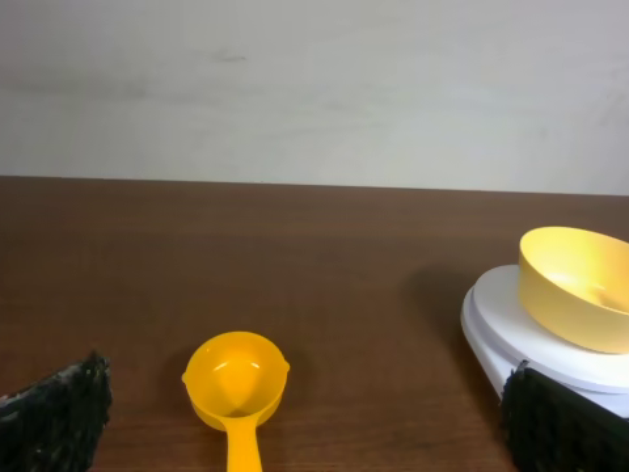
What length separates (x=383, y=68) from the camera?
1.834ft

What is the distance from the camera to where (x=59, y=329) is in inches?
13.28

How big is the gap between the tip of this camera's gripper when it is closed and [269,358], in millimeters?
213

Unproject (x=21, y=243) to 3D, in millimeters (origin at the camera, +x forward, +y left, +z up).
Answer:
(438, 304, -7)

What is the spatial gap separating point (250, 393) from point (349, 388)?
7.1cm

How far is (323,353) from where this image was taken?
0.338m

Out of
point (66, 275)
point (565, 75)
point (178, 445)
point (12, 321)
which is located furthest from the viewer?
point (565, 75)

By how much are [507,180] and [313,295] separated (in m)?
0.419

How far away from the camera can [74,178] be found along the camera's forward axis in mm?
586

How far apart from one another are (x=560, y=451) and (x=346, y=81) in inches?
21.29

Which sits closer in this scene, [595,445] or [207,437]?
[595,445]

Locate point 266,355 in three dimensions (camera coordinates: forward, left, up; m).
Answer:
(0.301, 0.034, -0.085)

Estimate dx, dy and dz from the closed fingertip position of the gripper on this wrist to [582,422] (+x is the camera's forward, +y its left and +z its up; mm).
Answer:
(-22, -48, 1)

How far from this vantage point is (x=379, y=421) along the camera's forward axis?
0.287 m

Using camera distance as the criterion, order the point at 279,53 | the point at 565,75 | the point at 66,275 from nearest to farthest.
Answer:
the point at 66,275 → the point at 279,53 → the point at 565,75

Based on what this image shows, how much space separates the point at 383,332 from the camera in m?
0.365

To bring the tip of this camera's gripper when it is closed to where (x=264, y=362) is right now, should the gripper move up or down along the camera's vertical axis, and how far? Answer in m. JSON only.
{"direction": "down", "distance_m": 0.055}

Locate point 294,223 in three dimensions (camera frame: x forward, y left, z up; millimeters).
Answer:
(520, 25, 15)

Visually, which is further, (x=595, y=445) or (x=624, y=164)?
(x=624, y=164)

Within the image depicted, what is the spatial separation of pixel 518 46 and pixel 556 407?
1.964 ft

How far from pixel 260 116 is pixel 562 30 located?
0.414 meters

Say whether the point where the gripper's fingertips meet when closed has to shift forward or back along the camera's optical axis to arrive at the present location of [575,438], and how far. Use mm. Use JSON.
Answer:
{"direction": "back", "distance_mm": 21}

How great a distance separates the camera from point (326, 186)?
24.63 inches

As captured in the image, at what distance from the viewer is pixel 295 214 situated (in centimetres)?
54.2

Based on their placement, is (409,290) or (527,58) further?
(527,58)

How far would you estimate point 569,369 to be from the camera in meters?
0.295

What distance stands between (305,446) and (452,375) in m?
0.130
